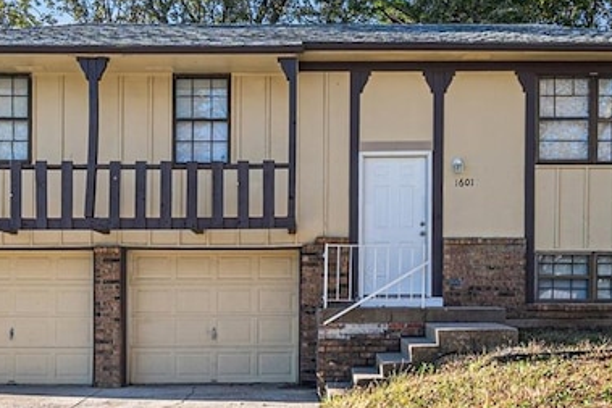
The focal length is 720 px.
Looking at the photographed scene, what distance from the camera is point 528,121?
9.81 meters

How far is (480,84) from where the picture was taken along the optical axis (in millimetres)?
9838

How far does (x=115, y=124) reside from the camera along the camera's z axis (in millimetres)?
9968

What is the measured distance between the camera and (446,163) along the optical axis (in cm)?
982

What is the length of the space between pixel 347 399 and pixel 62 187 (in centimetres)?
460

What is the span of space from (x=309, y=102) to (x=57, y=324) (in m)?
4.73

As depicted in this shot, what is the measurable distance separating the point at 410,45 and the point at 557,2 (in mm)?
12912

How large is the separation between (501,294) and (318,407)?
9.99 feet

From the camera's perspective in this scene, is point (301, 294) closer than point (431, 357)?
No

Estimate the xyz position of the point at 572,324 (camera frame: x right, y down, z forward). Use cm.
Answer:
(355, 161, 968)

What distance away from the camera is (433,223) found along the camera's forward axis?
386 inches

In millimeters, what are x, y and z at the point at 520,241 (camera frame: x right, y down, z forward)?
(2893, 497, 9736)

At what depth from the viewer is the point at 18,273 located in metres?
10.2

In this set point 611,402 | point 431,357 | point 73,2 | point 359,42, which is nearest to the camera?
point 611,402

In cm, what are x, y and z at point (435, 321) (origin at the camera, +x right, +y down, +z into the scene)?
(155, 141, 867)

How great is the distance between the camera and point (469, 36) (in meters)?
10.1

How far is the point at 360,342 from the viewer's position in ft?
28.5

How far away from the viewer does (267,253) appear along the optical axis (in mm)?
10206

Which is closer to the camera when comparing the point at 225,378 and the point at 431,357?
the point at 431,357

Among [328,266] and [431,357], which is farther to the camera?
[328,266]

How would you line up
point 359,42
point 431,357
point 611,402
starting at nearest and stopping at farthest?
point 611,402, point 431,357, point 359,42

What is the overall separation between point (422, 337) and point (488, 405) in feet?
8.43

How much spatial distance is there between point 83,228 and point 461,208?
502 cm
